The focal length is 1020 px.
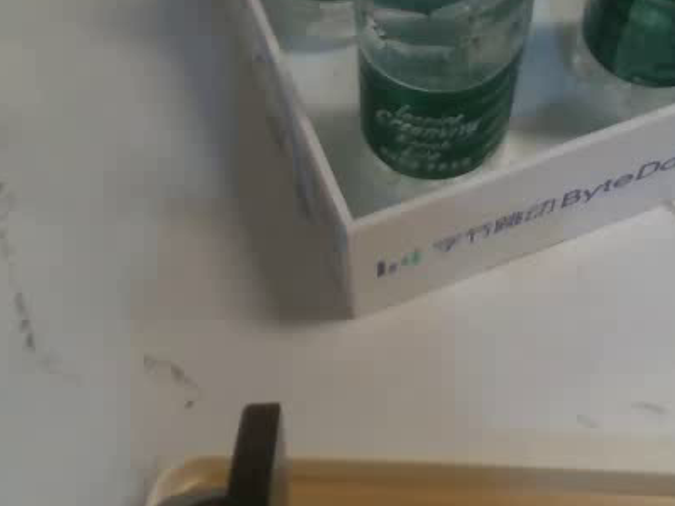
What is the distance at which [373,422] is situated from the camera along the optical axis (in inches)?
15.66

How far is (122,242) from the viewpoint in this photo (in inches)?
17.13

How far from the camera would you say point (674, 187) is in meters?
0.422

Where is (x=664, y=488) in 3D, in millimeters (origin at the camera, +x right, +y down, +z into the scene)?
(121, 87, 383)

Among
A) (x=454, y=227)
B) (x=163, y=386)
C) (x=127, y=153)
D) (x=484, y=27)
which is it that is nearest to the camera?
(x=484, y=27)

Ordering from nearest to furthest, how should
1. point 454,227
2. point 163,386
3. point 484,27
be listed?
point 484,27
point 454,227
point 163,386

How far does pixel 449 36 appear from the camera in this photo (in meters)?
0.327

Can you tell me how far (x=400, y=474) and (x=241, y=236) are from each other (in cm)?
12.2

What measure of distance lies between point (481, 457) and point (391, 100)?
14.0 cm

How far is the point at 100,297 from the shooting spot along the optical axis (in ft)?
1.391

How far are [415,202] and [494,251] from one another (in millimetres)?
72

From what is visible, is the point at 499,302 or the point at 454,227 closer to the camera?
the point at 454,227

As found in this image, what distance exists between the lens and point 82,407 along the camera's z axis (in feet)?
1.324

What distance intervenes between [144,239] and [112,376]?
62mm

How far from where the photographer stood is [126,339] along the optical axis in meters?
0.416

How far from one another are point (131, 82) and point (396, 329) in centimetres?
17.2

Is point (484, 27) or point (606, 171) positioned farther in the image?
point (606, 171)

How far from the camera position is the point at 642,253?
426 millimetres

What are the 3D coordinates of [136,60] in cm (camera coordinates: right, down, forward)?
(-9.4, -9.0, 47.6)

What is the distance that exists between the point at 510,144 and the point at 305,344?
0.127m

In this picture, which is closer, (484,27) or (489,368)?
(484,27)

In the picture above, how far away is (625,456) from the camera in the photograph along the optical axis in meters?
0.389

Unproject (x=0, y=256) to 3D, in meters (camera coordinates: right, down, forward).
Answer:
(-0.143, 0.001, 0.434)
